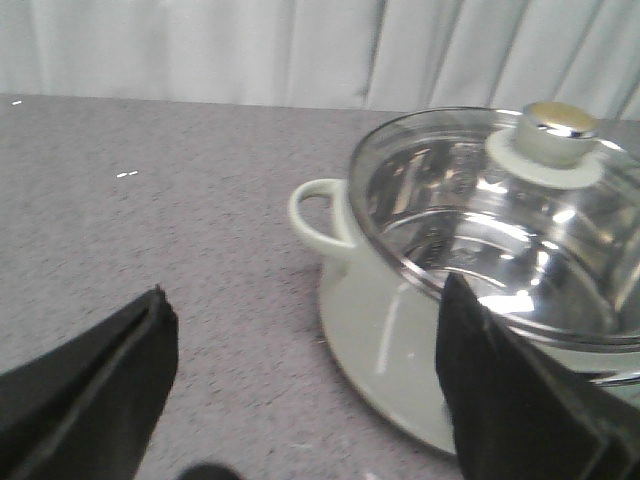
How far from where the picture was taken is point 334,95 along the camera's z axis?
0.695 m

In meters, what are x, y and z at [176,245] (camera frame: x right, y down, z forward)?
(-0.134, 0.026, 0.456)

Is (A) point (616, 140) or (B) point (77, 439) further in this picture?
(A) point (616, 140)

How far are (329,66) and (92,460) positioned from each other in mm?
638

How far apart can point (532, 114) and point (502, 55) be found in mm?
459

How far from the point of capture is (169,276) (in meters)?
0.425

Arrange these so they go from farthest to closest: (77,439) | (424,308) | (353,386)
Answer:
1. (353,386)
2. (424,308)
3. (77,439)

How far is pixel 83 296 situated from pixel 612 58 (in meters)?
0.743

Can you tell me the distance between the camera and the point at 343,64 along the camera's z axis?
665 mm

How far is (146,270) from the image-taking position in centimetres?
42.8

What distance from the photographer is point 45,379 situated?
72 mm

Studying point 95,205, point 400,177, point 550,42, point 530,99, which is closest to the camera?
point 400,177

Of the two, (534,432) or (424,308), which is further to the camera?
(424,308)

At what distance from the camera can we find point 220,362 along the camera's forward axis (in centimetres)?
36.3

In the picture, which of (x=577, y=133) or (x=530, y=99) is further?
(x=530, y=99)

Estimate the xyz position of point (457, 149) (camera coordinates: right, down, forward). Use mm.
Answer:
(114, -57, 411)

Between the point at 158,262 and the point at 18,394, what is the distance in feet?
1.256

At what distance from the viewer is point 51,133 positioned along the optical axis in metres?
0.586

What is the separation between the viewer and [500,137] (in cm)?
31.5

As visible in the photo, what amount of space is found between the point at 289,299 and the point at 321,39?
0.375 m

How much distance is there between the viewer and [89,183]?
1.704ft

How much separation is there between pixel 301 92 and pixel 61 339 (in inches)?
17.67

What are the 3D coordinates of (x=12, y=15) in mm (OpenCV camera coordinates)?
(-366, -240, 585)
